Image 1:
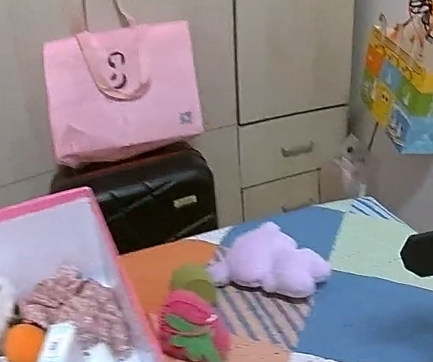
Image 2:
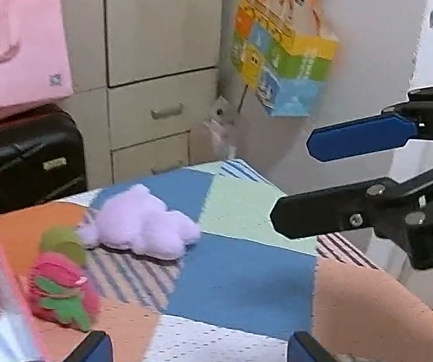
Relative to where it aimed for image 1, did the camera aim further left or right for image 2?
Right
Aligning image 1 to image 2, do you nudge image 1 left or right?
Left
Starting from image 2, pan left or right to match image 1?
Left
